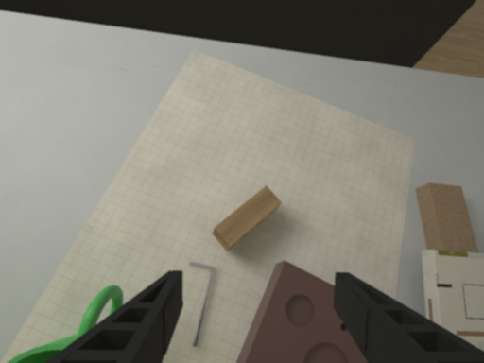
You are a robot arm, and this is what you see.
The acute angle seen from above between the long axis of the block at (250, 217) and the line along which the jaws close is 42°.
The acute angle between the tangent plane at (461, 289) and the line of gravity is 81°.
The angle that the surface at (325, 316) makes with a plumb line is 90°.
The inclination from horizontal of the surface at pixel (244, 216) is 0°.
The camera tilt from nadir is 23°.
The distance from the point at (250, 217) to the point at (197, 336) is 128 mm.
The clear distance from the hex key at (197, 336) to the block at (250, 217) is 20 mm.
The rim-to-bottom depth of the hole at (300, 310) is 6 mm.
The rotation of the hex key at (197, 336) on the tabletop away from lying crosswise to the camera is 78°.
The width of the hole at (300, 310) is 29 mm.
